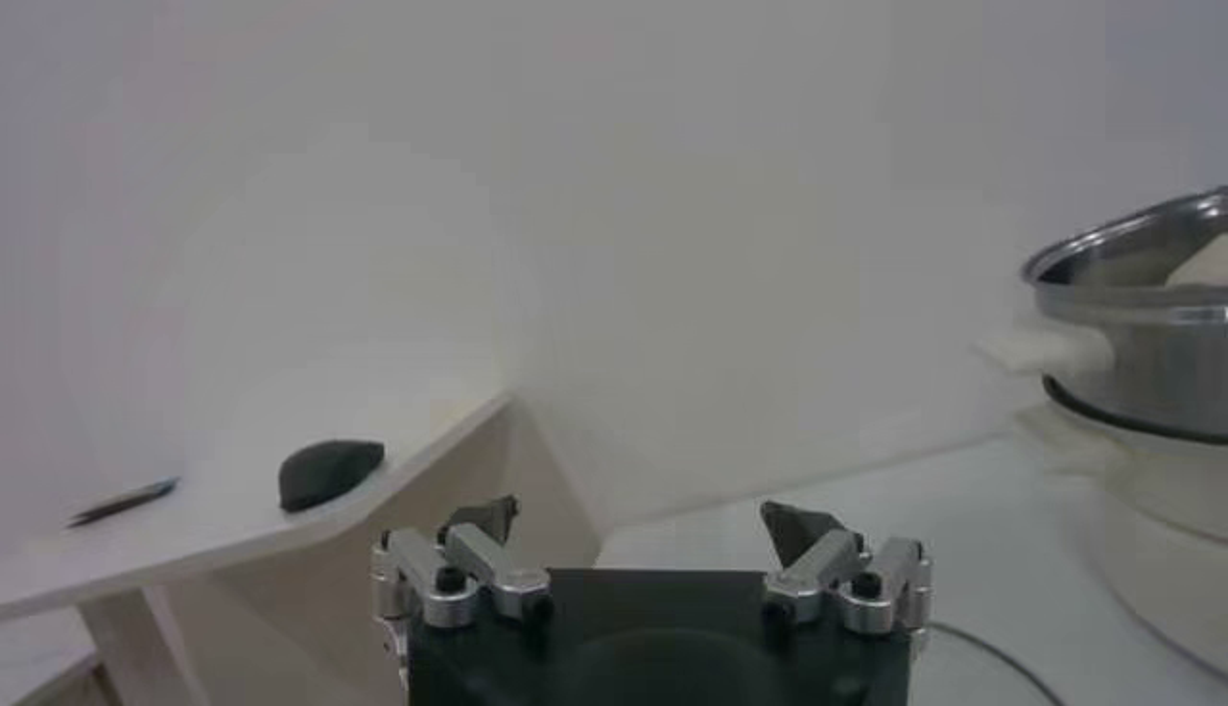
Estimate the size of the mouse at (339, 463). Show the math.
True span ≈ 8.9 cm
Edges: (280, 489), (382, 445)
Span in pixels = √((382 − 280)² + (489 − 445)²) = 111 px
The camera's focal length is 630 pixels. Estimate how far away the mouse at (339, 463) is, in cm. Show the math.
Distance = focal length × true span ÷ span in pixels = 630 × 8.9 ÷ 111 = 50.5 cm
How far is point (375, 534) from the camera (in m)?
0.837
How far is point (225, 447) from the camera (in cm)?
84.9
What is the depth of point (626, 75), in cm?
64.1
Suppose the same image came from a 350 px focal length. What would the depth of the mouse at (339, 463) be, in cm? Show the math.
Distance = focal length × true span ÷ span in pixels = 350 × 8.9 ÷ 111 = 28.1 cm
